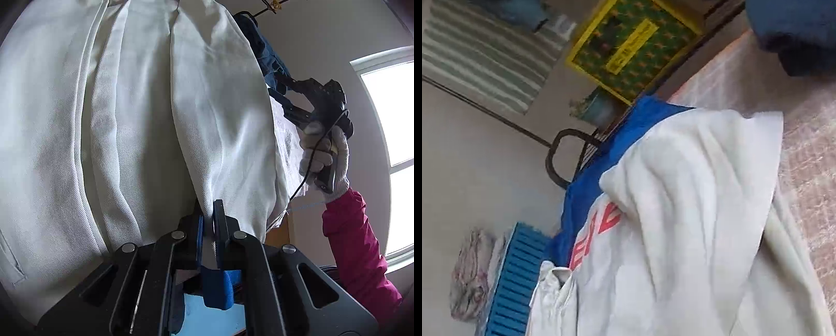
(1) I need to know which of the blue slatted crate at <504, 335> and the white jacket at <695, 230> is farther from the camera.
Options: the white jacket | the blue slatted crate
Solution: the blue slatted crate
(2) How much further from the camera does the yellow box at <631, 37> appear to be than the spot at <713, 240>?
Options: 0.763 metres | 1.653 metres | 0.519 metres | 1.123 metres
Solution: 0.763 metres
(3) Depth estimate for the spot at <637, 42>, please.
Options: 1.360 metres | 0.686 metres | 0.966 metres | 0.487 metres
Solution: 0.966 metres
